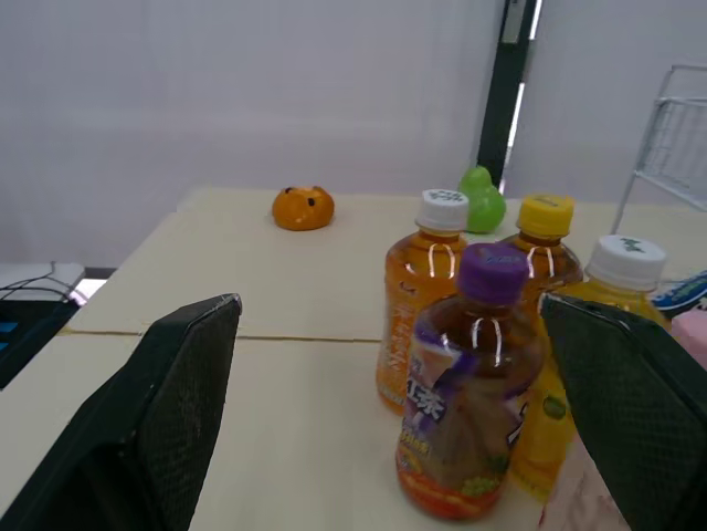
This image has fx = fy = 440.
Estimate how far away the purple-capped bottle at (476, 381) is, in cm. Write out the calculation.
Physical size ≈ 5.4 cm
Opposite edges: (410, 360), (526, 398)
Apparent size = sqrt((526 - 410)^2 + (398 - 360)^2) = 122 px
Distance = focal length * physical size / apparent size = 440 * 5.4 / 122 = 19.5 cm
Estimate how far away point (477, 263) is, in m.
0.178
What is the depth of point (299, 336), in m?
0.378
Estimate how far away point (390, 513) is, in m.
0.242
